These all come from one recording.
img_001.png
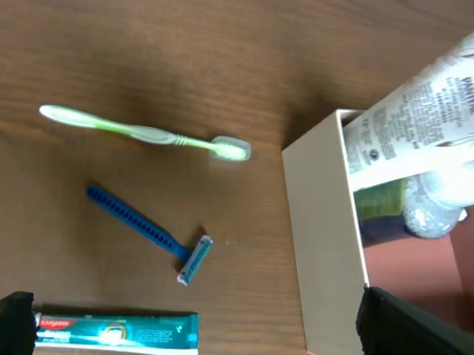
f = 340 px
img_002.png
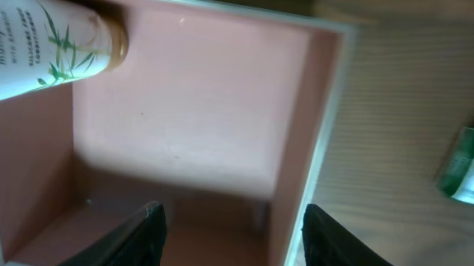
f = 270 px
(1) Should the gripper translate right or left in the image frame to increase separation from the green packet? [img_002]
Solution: left
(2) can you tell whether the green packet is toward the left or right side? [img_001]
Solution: left
